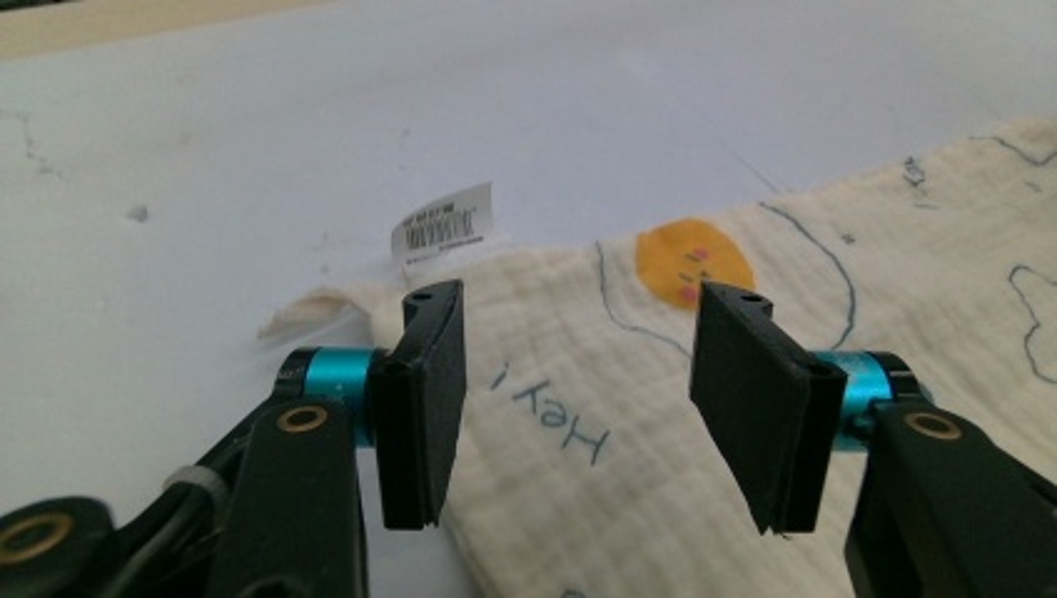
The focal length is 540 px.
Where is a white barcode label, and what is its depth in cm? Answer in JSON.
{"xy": [444, 225], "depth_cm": 16.7}
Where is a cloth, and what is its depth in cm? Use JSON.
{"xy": [873, 250], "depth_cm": 18.1}
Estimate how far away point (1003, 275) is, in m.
0.18
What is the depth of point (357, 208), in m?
0.17
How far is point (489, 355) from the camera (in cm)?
14.4
